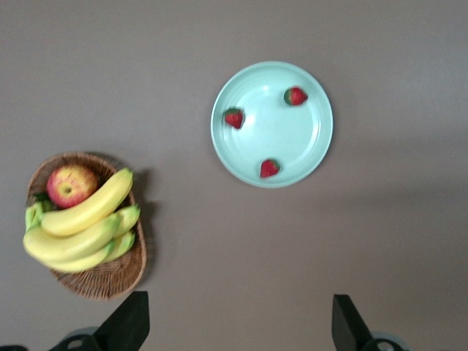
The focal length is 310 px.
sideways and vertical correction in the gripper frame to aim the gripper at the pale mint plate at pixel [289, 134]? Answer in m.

0.058 to the right / 0.130 up

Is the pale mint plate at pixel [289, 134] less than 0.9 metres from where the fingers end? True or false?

true

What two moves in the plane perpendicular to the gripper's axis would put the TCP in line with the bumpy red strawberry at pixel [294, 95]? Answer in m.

0.063 to the right / 0.187 up

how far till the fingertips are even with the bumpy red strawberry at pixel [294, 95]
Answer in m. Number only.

0.343

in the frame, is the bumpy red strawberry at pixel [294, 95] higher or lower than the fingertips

higher

